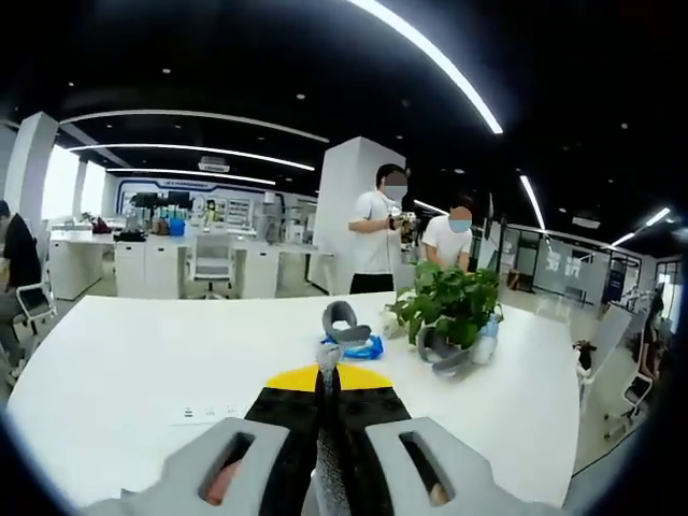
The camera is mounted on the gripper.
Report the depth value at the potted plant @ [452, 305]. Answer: about 1.9 feet
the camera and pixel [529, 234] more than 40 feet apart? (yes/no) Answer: no
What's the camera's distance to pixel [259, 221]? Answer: about 11.2 feet
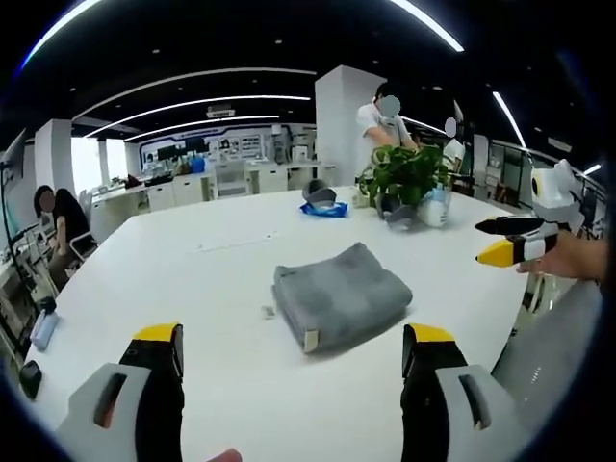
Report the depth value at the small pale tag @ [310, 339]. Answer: about 0.7 feet
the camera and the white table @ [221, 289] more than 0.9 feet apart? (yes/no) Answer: yes
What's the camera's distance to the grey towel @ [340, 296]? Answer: about 1.0 feet
